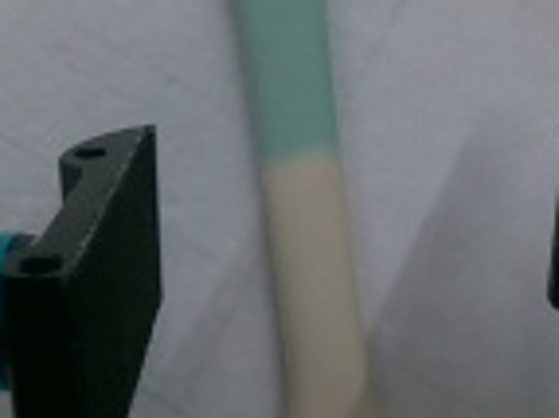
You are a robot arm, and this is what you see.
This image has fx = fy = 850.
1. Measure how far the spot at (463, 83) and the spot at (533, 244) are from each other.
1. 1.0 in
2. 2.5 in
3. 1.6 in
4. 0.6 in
1
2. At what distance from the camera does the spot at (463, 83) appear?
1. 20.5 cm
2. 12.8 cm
2
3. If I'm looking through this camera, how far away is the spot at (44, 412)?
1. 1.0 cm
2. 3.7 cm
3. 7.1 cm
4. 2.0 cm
3
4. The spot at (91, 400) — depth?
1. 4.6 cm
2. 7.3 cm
2
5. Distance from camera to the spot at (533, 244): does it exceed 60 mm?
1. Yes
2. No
1
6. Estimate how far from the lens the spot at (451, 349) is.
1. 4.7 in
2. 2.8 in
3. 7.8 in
1
